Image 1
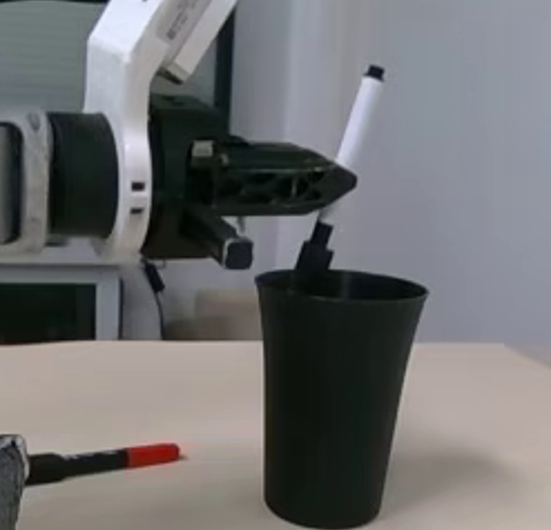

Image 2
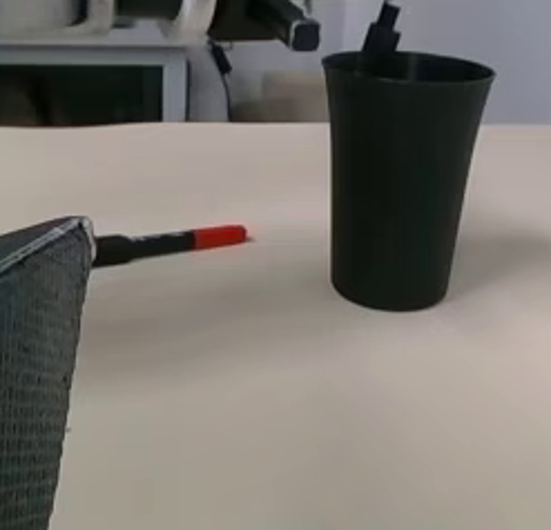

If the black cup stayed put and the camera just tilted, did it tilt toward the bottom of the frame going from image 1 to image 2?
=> yes
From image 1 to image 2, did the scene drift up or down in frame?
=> up
